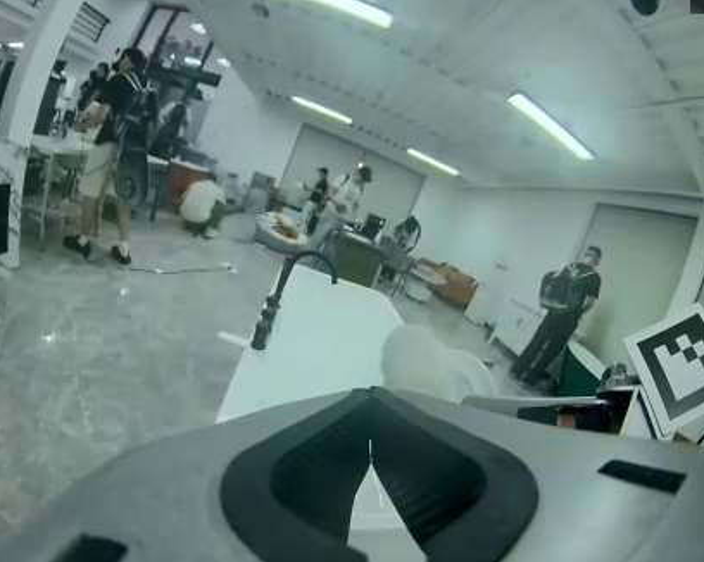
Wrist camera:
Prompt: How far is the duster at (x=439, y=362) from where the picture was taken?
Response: Around 0.22 m

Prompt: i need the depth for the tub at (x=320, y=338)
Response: Around 0.98 m

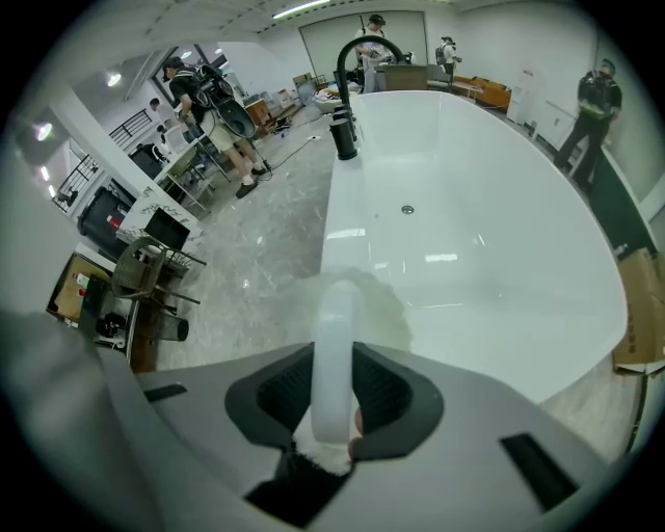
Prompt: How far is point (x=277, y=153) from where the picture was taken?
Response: Around 1.85 m

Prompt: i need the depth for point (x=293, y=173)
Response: Around 1.45 m

